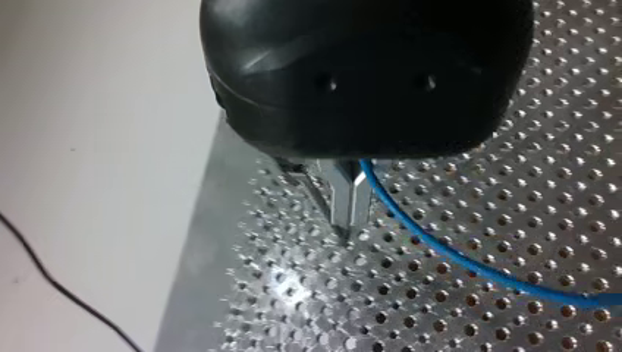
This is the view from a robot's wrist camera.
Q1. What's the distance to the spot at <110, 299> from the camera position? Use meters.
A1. 0.376

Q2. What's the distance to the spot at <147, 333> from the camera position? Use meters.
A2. 0.356

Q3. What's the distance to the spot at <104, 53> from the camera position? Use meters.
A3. 0.497

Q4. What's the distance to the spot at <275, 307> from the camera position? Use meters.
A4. 0.338

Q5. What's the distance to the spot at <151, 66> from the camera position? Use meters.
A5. 0.475

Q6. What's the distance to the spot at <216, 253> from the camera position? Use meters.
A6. 0.366

